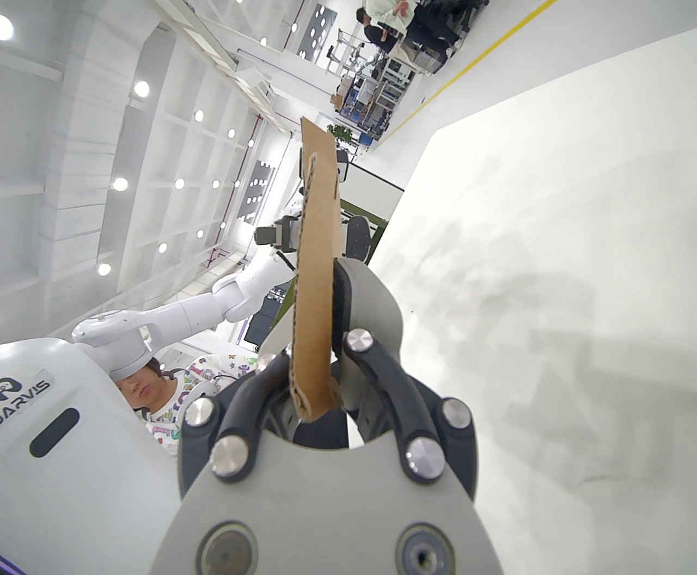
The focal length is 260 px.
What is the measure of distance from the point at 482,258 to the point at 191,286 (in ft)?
23.231

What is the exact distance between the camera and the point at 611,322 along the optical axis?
15.3 centimetres

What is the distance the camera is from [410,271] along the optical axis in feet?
1.555

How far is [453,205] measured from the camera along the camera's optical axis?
41.3 cm

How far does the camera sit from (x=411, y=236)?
527 millimetres

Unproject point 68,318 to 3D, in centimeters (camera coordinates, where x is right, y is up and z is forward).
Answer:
(-454.4, -76.4, 395.4)

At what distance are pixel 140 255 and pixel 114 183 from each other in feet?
4.732

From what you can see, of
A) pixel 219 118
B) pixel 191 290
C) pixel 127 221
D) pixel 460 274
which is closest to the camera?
pixel 460 274

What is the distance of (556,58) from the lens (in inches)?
44.54

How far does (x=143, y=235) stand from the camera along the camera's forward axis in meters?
4.760

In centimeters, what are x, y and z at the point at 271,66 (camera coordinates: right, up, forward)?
(-130.4, 375.2, 454.9)

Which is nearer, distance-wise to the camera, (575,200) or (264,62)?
(575,200)

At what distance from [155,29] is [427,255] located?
5.358 meters

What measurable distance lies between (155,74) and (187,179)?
193.0 centimetres

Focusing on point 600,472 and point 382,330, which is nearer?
point 382,330

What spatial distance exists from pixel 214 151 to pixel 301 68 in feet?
8.437

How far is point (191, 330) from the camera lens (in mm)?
555

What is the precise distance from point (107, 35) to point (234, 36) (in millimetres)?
1928

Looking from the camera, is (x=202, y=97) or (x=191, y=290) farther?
(x=191, y=290)

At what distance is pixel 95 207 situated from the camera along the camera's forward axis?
387.2 cm

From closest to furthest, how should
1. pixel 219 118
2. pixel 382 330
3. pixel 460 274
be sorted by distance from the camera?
pixel 382 330 → pixel 460 274 → pixel 219 118

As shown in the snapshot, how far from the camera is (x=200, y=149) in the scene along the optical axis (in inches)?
204.92

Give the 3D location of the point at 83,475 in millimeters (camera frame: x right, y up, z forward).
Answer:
(-327, -255, 283)
